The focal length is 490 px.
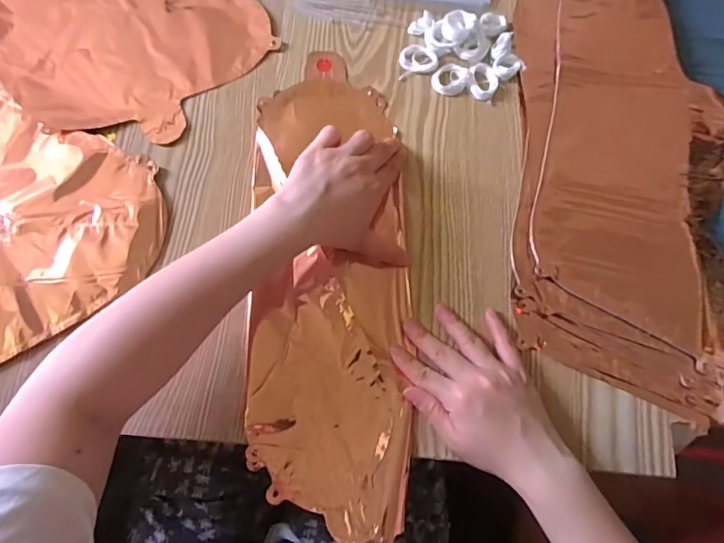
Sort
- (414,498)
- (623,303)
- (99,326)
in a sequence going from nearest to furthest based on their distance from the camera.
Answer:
1. (99,326)
2. (623,303)
3. (414,498)

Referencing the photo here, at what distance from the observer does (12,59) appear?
0.490 m

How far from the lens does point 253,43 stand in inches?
19.96

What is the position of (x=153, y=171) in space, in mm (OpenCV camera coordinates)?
(-197, -94, 458)

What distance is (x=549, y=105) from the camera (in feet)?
1.645

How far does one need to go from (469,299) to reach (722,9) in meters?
0.468

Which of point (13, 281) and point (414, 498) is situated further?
point (414, 498)

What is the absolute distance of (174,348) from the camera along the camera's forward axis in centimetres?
33.8

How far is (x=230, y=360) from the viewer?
1.353ft

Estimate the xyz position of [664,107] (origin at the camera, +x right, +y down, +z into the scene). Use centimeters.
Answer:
(29.8, -16.2, 50.7)

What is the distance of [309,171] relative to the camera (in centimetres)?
40.1

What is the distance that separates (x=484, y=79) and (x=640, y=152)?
168 mm

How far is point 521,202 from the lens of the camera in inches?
18.52

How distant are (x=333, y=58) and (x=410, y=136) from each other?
0.393ft

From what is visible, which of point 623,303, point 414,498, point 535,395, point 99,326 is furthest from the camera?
point 414,498

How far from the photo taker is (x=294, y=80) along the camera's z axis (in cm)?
50.0

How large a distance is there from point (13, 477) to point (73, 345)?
83 mm

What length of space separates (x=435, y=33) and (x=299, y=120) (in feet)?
0.548

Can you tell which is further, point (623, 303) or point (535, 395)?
point (623, 303)

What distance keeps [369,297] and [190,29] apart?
343 mm

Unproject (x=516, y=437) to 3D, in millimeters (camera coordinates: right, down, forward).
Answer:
(112, 122, 364)

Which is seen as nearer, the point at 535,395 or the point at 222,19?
the point at 535,395

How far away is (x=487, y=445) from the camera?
366 mm
